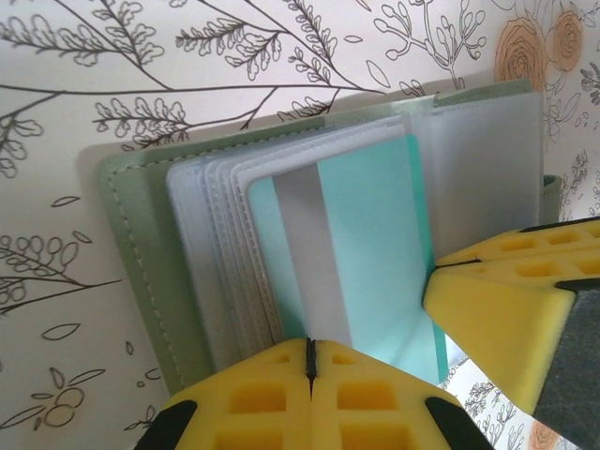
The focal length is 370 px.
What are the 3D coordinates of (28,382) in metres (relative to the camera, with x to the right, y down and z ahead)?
(-0.056, 0.032, 0.074)

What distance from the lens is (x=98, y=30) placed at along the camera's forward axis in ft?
0.238

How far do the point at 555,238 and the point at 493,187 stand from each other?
3.1 cm

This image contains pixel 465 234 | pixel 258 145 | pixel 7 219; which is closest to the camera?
pixel 7 219

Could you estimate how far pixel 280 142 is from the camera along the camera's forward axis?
0.091 metres

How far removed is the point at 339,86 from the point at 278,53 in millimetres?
21

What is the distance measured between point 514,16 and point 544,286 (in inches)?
4.63

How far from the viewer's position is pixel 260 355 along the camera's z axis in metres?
0.081

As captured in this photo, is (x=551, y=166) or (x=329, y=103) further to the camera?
(x=551, y=166)

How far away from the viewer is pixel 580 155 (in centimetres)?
19.0

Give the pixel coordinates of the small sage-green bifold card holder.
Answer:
(142, 263)

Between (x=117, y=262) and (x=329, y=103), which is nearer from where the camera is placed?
(x=117, y=262)

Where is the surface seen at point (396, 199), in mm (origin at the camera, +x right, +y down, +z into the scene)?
(27, -8, 107)

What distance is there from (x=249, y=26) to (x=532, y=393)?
115mm

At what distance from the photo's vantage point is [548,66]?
0.534 feet

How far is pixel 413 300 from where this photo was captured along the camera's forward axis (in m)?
0.117

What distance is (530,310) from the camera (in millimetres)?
87

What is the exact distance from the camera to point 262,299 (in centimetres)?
8.8
